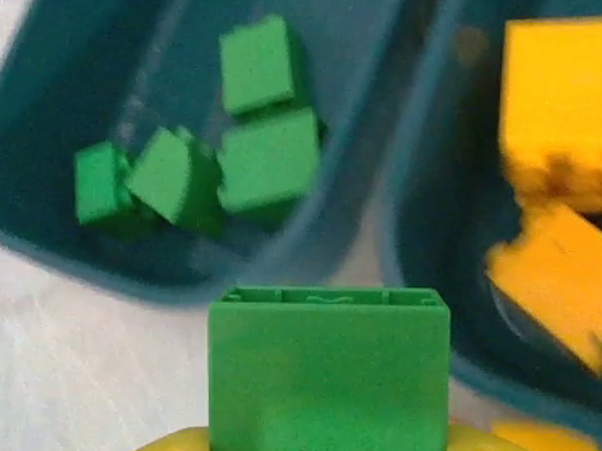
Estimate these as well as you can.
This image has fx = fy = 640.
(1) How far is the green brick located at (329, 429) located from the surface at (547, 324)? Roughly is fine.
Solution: Looks like 0.12 m.
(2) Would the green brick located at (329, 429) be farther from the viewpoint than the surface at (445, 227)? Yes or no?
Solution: No
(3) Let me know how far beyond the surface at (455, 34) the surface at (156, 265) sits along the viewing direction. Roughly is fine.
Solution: Close to 0.09 m.
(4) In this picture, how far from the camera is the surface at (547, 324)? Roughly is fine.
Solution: Around 0.18 m.
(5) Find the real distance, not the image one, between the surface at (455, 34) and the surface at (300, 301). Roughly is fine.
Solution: That's roughly 0.13 m.
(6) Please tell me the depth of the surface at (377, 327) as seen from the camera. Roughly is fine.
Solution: I'd say 0.08 m.
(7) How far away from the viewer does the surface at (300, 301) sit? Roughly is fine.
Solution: About 0.09 m.
